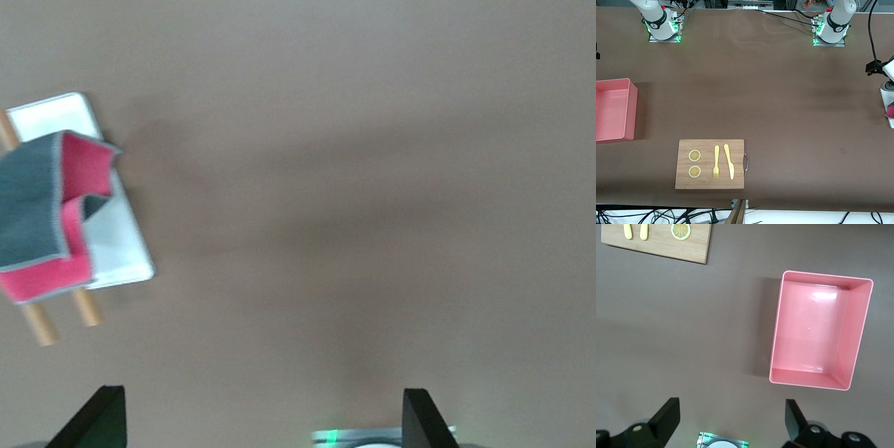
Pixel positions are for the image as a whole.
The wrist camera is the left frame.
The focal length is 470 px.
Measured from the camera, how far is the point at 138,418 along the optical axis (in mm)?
716

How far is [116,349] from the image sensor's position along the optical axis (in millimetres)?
666

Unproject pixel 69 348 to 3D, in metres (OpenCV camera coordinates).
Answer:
(-0.332, 0.180, 0.676)

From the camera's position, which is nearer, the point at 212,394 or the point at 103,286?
the point at 103,286

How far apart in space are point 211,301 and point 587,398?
50.1 cm

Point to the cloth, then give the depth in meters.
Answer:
[24, 218], 0.452 meters

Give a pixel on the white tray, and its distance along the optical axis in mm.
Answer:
(118, 244), 591 mm

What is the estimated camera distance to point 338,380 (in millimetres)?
638

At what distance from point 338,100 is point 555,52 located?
21.4 cm

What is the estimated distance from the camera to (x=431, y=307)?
576mm

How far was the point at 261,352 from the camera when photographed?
2.084 ft

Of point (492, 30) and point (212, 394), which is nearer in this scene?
point (492, 30)

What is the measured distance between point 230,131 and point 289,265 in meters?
0.177

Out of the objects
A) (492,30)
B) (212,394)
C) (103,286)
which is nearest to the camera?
(492,30)

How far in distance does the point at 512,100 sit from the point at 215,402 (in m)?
0.553

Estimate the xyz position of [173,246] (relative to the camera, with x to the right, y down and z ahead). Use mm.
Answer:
(-156, 28, 588)

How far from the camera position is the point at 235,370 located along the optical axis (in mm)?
653

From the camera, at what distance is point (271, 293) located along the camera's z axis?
1.957 ft

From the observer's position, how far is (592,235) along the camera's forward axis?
20.29 inches
